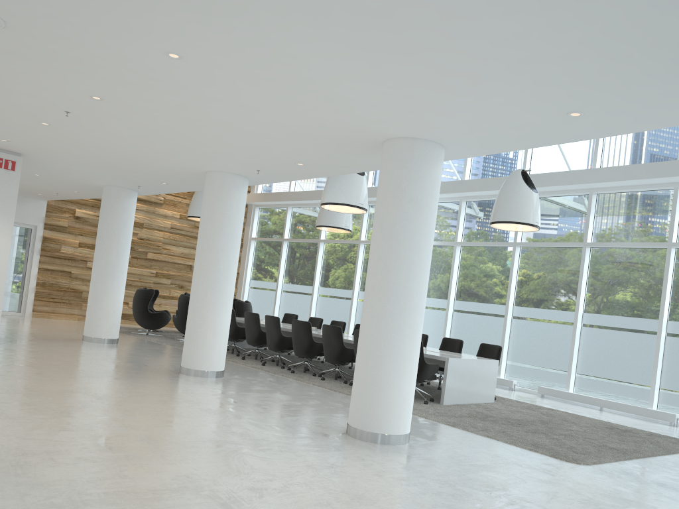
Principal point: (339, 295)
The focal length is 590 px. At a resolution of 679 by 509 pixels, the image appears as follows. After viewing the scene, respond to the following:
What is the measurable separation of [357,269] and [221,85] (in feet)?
37.2

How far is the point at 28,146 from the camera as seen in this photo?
28.9ft

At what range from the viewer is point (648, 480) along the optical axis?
19.0 ft

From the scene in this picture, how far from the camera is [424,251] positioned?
236 inches

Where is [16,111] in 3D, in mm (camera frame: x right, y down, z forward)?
(-3786, -2151, 6887)

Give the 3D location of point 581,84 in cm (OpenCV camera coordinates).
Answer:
(172, -150, 418)

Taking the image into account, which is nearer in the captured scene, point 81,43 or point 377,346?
point 81,43

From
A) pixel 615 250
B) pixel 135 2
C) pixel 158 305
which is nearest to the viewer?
pixel 135 2

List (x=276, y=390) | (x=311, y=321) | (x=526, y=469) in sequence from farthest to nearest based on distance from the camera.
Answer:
(x=311, y=321), (x=276, y=390), (x=526, y=469)

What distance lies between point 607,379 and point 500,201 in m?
4.15

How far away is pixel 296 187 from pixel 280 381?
10322 millimetres

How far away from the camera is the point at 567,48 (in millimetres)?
3679

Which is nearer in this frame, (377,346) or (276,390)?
(377,346)

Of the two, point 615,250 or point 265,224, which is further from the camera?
point 265,224

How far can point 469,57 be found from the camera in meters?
3.99

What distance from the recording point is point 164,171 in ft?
31.0

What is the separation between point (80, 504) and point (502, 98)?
4095 millimetres

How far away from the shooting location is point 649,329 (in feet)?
35.5

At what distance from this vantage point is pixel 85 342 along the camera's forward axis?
11.3 meters

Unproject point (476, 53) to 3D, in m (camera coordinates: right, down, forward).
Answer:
(0.91, -1.61, 3.91)

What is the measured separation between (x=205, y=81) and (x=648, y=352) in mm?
9346

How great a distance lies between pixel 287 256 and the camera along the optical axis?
1853cm

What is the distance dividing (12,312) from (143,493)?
13613 millimetres
